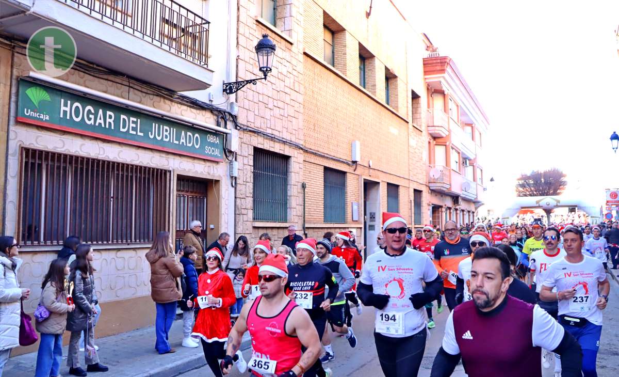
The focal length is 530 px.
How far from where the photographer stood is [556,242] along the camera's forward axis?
739cm

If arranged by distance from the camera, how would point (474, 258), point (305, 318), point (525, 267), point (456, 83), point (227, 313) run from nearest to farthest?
point (474, 258) → point (305, 318) → point (227, 313) → point (525, 267) → point (456, 83)

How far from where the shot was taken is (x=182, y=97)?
1097 cm

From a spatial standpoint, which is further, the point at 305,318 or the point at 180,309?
the point at 180,309

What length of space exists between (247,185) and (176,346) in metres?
5.19

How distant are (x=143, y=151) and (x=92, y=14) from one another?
262 centimetres

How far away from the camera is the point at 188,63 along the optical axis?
1005 cm

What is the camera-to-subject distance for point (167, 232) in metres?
8.45

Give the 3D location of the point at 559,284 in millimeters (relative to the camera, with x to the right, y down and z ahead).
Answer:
(2792, 1075, 5871)

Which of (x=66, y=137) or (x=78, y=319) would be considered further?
(x=66, y=137)

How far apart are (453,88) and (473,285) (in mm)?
31054

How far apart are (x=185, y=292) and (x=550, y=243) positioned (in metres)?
6.13

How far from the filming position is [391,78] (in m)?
24.7

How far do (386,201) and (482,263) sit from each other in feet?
64.8

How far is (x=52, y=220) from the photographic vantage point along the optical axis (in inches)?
331

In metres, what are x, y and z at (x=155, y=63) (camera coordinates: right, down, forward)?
(-2.72, -2.19, 9.25)

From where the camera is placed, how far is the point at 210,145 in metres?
11.7

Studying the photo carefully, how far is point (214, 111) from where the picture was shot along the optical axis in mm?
11938

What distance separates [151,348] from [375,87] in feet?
52.7

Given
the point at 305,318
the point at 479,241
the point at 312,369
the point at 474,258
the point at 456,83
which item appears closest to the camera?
the point at 474,258

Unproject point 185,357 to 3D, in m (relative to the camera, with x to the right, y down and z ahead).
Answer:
(-1.84, 2.51, 7.82)

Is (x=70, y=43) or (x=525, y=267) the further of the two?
(x=525, y=267)

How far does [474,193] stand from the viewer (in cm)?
3944
